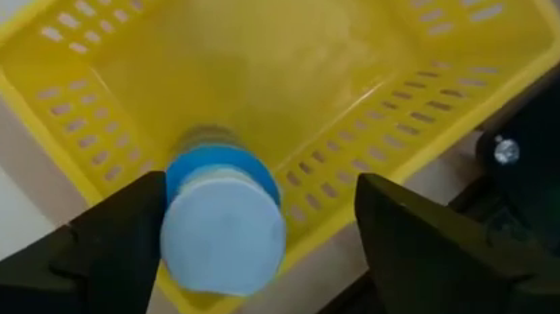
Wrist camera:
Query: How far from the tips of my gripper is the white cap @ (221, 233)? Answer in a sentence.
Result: The distance separating the white cap @ (221, 233) from the fingertips is 21 mm.
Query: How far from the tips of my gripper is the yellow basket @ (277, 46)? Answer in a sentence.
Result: The distance separating the yellow basket @ (277, 46) from the fingertips is 95 mm.
